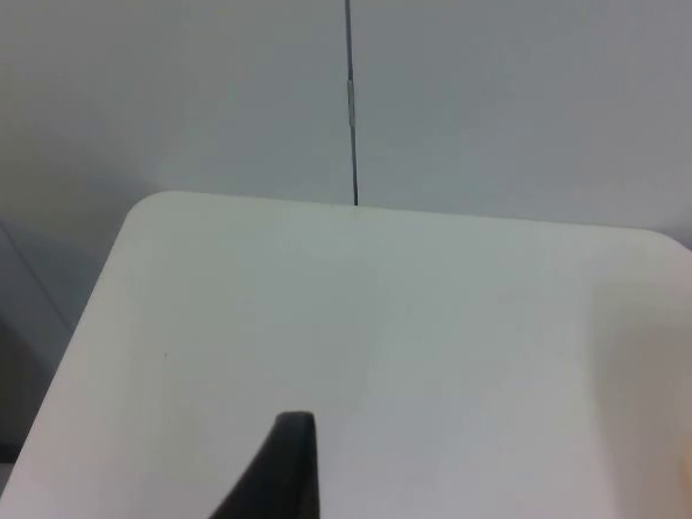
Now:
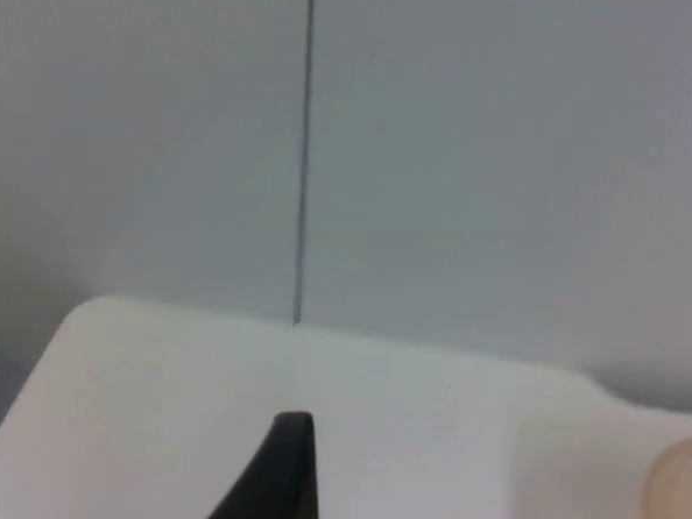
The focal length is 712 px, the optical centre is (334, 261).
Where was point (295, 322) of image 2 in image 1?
[354, 205]
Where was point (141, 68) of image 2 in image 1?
out of view
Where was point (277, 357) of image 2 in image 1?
[339, 239]
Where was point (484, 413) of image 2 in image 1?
[556, 281]
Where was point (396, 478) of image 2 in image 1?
[468, 350]
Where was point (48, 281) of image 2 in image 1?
[105, 177]
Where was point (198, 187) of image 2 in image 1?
[243, 65]
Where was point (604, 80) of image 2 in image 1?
out of view
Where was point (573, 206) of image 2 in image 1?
[653, 48]
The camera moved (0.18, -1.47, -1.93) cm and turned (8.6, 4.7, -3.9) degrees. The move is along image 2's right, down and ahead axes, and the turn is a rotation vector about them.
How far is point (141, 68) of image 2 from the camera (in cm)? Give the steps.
Same point in image 1: out of view, so can't triangulate
Depth ≈ 53.3 cm
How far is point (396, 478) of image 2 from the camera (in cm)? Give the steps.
Same point in image 1: (468, 350)
Lens distortion: small
Without the rotation = (468, 350) rotated by (-8.6, -4.7, 3.9) degrees = (401, 467)
Shift in y = 467 - 478 = -11 px
Pixels from centre = 467 - 261 = 206 px
Depth = (focal length * move down - pixels from centre * move ahead) / shift = (712 * (-1.47) - 206 * (-1.93)) / (-11) = (-1046.64 - (-397.58)) / (-11) = -649.06 / (-11) = 59.0 cm
